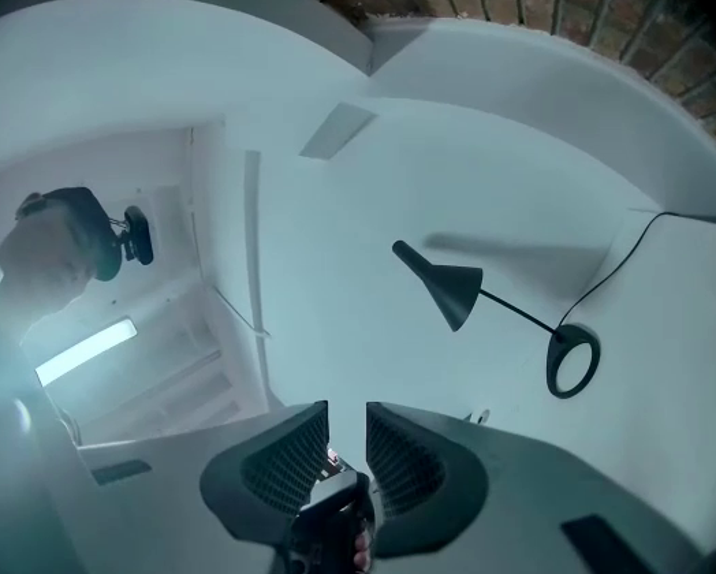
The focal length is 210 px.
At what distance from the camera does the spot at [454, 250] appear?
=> Somewhere near 53.5cm.
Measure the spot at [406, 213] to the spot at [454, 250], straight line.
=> Around 16.9cm.
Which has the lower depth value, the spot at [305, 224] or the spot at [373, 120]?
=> The spot at [373, 120] is closer to the camera.
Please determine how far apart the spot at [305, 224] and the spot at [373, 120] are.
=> Straight line: 46.2cm.
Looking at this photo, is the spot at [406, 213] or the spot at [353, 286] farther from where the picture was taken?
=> That would be the spot at [353, 286].
